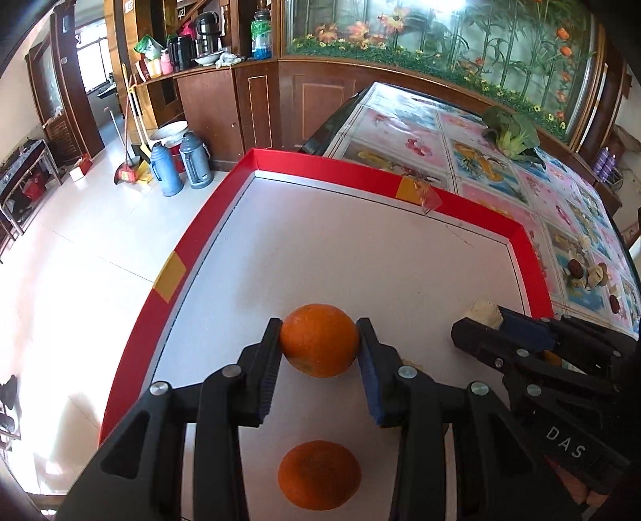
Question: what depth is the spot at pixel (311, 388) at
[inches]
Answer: 4.4 inches

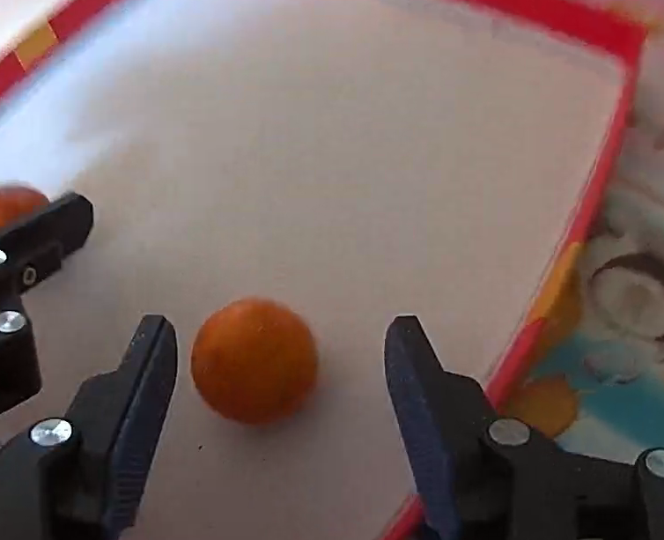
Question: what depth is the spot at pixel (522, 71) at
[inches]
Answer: 7.7 inches

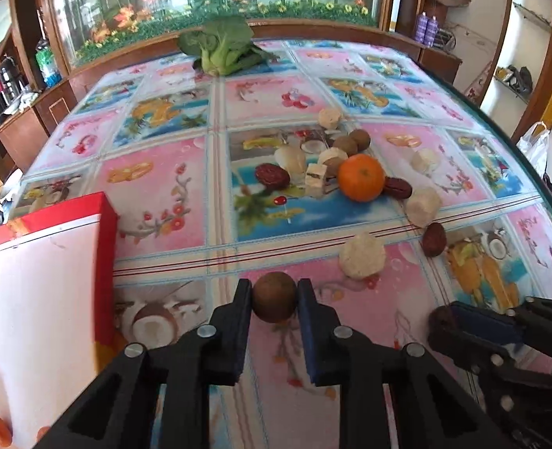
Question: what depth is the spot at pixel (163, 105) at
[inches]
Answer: 10.7 inches

